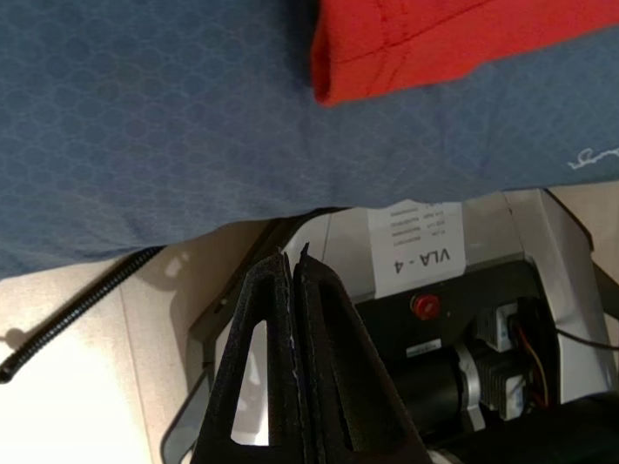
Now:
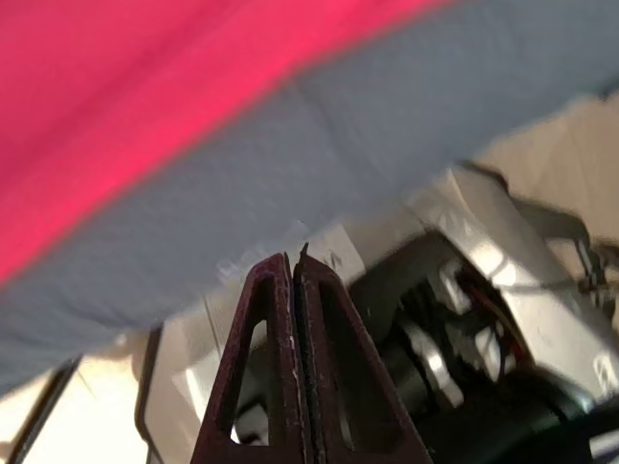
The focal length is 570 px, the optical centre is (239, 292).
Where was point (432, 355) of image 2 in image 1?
[472, 378]
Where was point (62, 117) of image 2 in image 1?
out of view
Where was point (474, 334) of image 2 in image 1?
[506, 377]
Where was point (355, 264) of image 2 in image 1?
[457, 261]
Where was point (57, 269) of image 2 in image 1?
[521, 76]
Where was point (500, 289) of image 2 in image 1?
[557, 335]
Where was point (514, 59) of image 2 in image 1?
out of view
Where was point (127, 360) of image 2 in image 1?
[170, 293]
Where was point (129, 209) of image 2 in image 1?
[600, 50]
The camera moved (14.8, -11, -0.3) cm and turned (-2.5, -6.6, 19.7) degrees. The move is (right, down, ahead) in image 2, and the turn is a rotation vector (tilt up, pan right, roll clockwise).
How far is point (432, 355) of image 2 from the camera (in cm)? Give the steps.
In image 1: (472, 378)
Lens distortion: small
Corrected for the turn = (472, 378) rotated by (2.5, 6.6, -19.7) degrees = (563, 258)
Disparity in x = 563 - 432 = 131 px
Pixels from centre = 563 - 239 = 324 px
Depth = (focal length · move right - pixels from centre · move ahead) / disparity = (570 · 14.8 - 324 · (-0.3)) / 131 = (8436 - (-97.2)) / 131 = 8533.2 / 131 = 65.1 cm
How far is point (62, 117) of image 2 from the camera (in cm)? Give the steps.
In image 1: out of view, so can't triangulate
Estimated depth ≈ 14.6 cm
